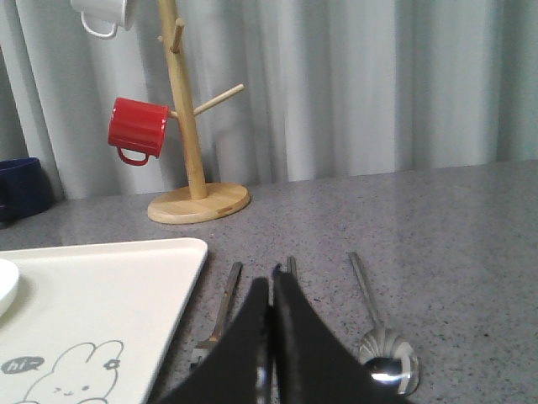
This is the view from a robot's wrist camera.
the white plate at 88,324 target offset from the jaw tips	6.0 inches left / 6.1 inches down / 7.4 inches forward
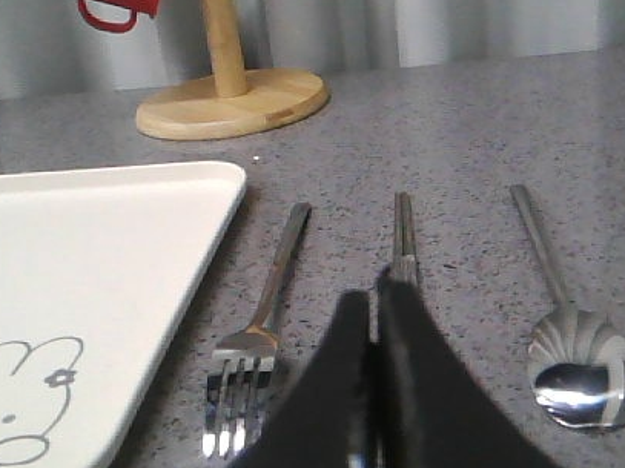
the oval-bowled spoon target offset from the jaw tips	2.7 inches right / 3.6 inches down / 4.5 inches forward
